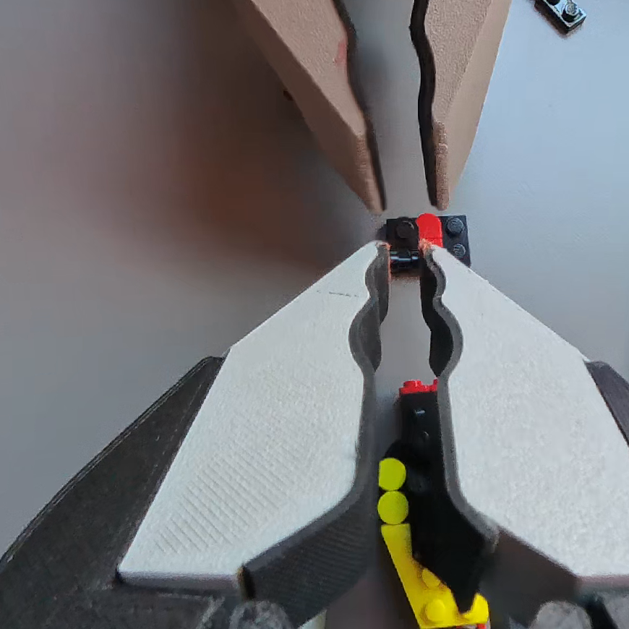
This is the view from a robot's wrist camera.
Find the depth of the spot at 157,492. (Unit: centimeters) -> ~7.8 cm
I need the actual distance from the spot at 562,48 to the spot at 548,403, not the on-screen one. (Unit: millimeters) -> ~147 mm
